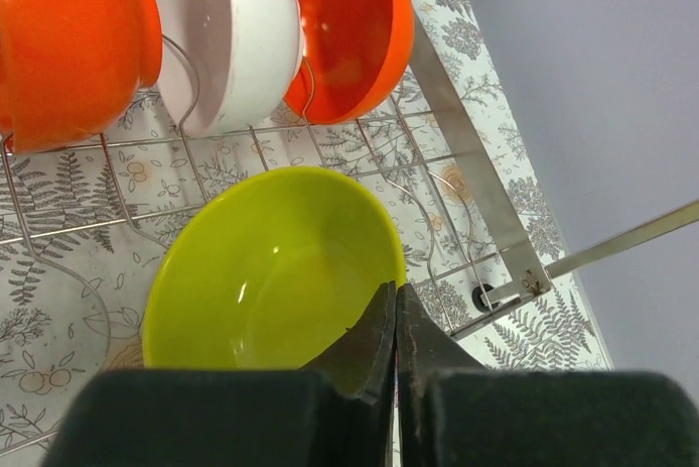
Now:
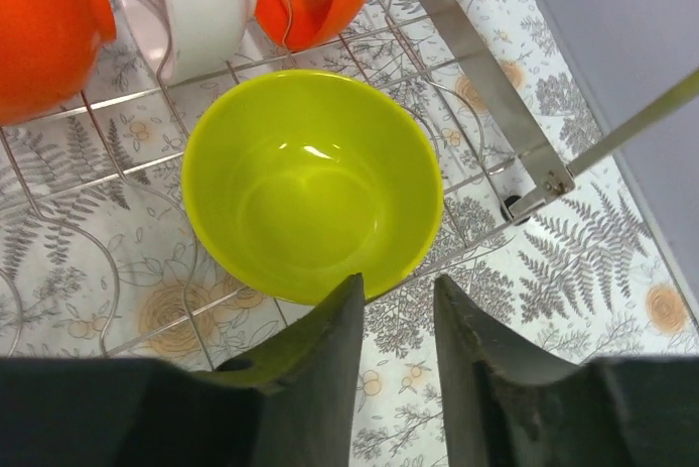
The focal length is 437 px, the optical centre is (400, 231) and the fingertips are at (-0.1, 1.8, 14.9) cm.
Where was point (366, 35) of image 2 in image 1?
[367, 115]
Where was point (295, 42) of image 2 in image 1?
[316, 117]
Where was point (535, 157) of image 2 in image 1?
[514, 254]
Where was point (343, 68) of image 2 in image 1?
[344, 141]
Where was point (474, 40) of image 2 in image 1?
[473, 140]
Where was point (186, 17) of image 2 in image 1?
[242, 88]
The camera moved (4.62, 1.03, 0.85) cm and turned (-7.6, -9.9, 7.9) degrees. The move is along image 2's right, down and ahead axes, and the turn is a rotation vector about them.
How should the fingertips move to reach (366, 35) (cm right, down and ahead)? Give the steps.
Same point in image 1: (367, 115)
Lens distortion: small
With the camera's turn undone = (367, 115) rotated by (7.6, 9.9, -7.9) degrees = (422, 51)
Disparity in x = 422 - 366 = 56 px
Pixels from centre = 422 - 400 = 22 px
Depth = (focal length × move right - pixels from centre × move ahead) / disparity = (437 × 4.62 - 22 × 0.85) / 56 = (2018.94 - 18.7) / 56 = 2000.24 / 56 = 35.7 cm
Right of the camera = (x - centre x) × depth / focal length = (366 - 400) × 35.7 / 437 = -2.8 cm
Down from the camera = (y - centre y) × depth / focal length = (35 - 231) × 35.7 / 437 = -16.0 cm
From the fingertips = (right, down, depth) - fingertips = (-2.8, -16.0, 35.7) - (-0.1, 1.8, 14.9) = (-2.7, -17.8, 20.8) cm
If I closed now, would that point be between the fingertips? no
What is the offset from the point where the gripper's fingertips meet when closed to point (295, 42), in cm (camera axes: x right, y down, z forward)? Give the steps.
Same point in image 1: (316, 117)
Lens distortion: small
With the camera's turn undone = (316, 117) rotated by (7.6, 9.9, -7.9) degrees = (371, 64)
Disparity in x = 371 - 295 = 76 px
Pixels from centre = 371 - 400 = -29 px
Depth = (focal length × move right - pixels from centre × move ahead) / disparity = (437 × 4.62 - (-29) × 0.85) / 76 = (2018.94 - (-24.65)) / 76 = 2043.59 / 76 = 26.9 cm
Right of the camera = (x - centre x) × depth / focal length = (295 - 400) × 26.9 / 437 = -6.5 cm
Down from the camera = (y - centre y) × depth / focal length = (42 - 231) × 26.9 / 437 = -11.6 cm
From the fingertips = (right, down, depth) - fingertips = (-6.5, -11.6, 26.9) - (-0.1, 1.8, 14.9) = (-6.4, -13.4, 12.0) cm
If I closed now, would that point be between the fingertips? no
